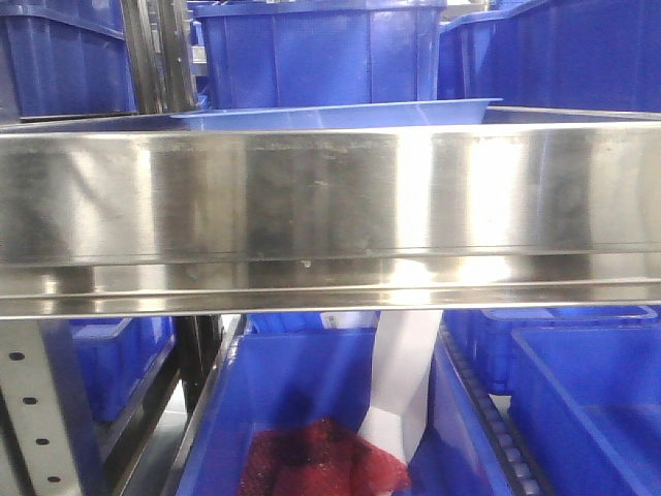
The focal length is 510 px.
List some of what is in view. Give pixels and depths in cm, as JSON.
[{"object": "blue plastic tray", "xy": [451, 110], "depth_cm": 50.1}, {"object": "blue crate", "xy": [486, 333], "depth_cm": 99.4}]
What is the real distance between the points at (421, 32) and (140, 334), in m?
0.766
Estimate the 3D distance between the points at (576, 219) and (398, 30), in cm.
54.3
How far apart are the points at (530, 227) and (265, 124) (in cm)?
29.2
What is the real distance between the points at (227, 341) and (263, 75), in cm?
68.8
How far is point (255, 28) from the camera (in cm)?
71.9
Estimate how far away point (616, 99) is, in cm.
55.9
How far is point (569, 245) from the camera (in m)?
0.274
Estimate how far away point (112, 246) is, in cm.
27.0
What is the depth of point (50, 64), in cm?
74.1
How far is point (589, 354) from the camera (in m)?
0.908
